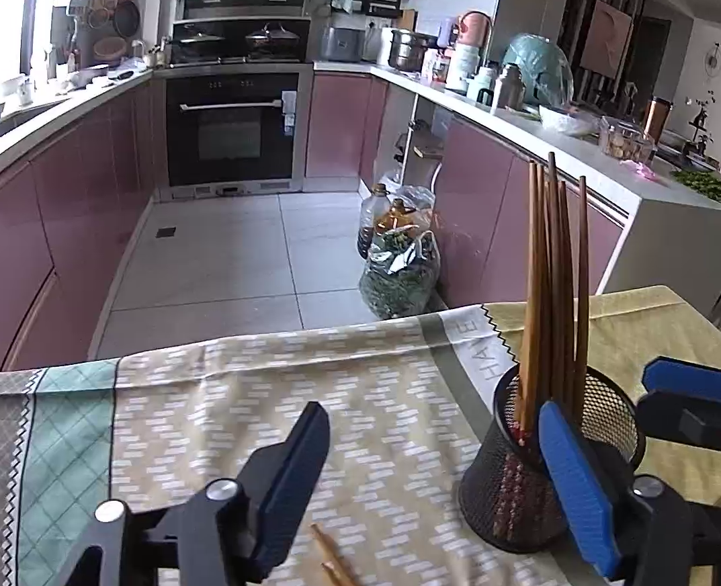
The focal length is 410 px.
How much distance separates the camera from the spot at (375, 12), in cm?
232.2 cm.
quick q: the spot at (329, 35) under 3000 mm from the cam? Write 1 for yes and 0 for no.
1
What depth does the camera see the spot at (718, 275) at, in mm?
824 mm.
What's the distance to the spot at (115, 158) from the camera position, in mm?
1497 mm.
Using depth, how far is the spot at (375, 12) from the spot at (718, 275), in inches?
100.2 in.
